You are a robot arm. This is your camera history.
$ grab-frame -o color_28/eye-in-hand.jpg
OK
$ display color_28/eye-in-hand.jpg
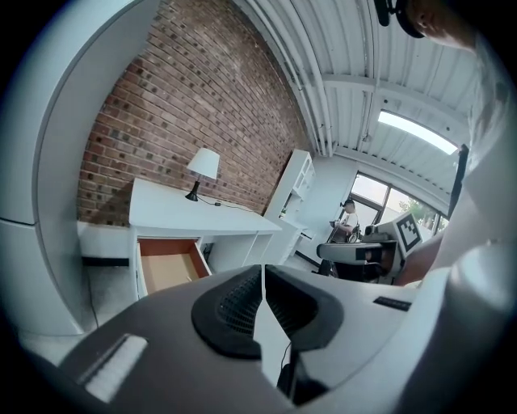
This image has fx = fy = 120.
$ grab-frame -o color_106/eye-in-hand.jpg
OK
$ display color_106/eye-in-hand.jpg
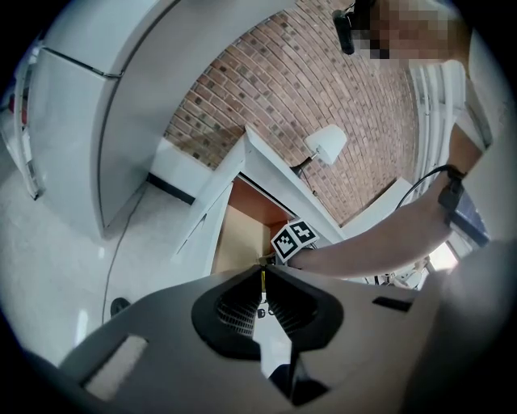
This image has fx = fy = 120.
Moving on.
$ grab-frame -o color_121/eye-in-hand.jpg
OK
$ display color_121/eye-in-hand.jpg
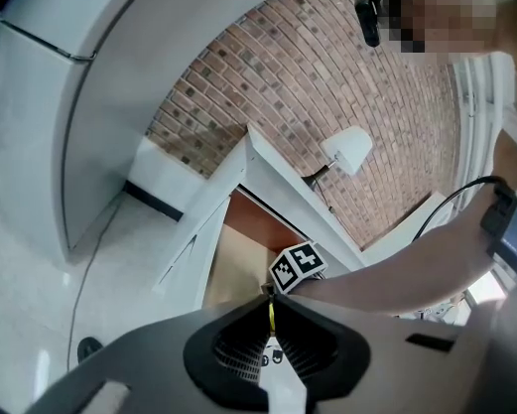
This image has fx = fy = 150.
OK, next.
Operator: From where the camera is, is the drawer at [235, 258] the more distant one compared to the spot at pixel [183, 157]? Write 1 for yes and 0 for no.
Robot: 0
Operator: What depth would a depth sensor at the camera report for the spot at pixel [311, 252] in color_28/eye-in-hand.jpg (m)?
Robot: About 2.62 metres.
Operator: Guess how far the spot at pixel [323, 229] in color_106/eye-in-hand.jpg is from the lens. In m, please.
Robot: Approximately 0.53 metres.
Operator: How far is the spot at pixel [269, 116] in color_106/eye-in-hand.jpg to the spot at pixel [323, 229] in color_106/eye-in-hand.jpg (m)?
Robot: They're about 0.73 metres apart.
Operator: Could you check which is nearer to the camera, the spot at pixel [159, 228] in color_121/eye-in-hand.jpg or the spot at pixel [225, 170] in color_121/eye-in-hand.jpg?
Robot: The spot at pixel [225, 170] in color_121/eye-in-hand.jpg is nearer the lens.
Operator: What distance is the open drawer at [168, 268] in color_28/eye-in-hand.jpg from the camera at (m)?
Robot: Looks like 0.46 metres.
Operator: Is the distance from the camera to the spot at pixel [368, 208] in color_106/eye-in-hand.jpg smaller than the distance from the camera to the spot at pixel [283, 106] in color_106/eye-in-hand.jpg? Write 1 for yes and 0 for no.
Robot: 0
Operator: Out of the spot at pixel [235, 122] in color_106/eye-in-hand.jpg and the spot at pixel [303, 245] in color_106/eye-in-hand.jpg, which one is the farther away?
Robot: The spot at pixel [235, 122] in color_106/eye-in-hand.jpg is farther.
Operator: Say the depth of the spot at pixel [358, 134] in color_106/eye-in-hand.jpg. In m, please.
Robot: Somewhere near 0.79 metres.
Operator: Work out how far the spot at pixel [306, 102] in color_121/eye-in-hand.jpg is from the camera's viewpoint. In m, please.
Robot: It's roughly 0.68 metres from the lens.
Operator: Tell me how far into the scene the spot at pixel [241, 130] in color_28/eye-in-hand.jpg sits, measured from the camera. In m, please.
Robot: I'd estimate 1.12 metres.
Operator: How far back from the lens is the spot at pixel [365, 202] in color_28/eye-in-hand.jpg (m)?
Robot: Maybe 2.38 metres.
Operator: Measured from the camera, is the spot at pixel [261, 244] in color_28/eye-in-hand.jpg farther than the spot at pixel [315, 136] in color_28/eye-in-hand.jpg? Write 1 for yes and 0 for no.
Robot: 0
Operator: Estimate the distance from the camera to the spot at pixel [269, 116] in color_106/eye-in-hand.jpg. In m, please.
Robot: It's 0.67 metres away.
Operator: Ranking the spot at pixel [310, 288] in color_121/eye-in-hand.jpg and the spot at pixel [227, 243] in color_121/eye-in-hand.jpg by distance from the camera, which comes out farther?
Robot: The spot at pixel [227, 243] in color_121/eye-in-hand.jpg is the farther one.
